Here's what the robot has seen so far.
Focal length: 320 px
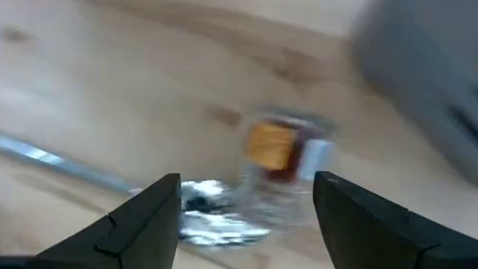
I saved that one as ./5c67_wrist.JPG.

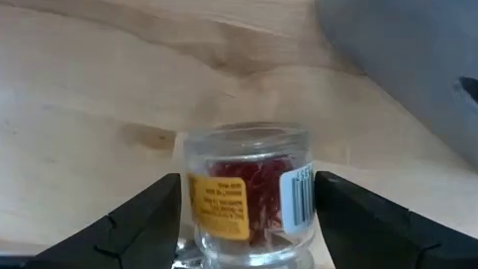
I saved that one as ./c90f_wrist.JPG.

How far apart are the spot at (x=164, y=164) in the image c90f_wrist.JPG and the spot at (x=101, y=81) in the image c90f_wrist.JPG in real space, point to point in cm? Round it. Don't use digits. Four centimetres.
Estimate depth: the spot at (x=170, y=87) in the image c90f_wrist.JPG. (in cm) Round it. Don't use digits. Twelve centimetres.
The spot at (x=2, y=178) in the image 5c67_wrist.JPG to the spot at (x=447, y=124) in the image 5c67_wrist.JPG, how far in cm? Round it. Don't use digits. Twenty-seven centimetres.
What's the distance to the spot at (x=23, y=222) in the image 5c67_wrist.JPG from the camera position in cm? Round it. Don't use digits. Twenty centimetres.
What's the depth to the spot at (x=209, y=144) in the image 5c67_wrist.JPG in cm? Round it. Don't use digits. Nineteen centimetres.
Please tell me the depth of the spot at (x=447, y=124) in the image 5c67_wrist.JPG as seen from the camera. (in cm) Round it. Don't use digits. Seventeen centimetres.
